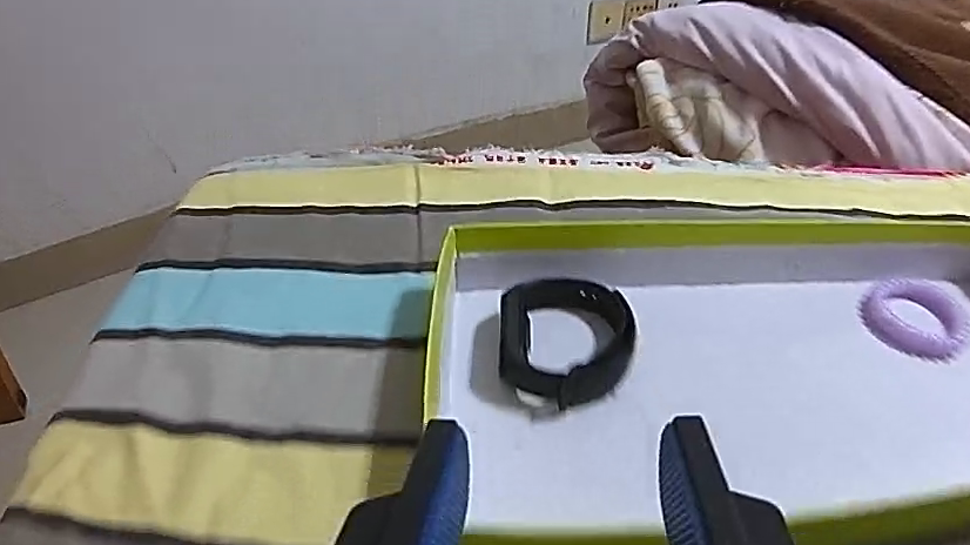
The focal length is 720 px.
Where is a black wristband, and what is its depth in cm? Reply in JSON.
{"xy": [600, 375], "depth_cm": 26.3}
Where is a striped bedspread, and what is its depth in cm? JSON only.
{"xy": [248, 390], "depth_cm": 26.0}
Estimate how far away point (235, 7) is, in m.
1.034
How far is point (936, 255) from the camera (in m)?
0.333
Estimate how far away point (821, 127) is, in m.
0.597
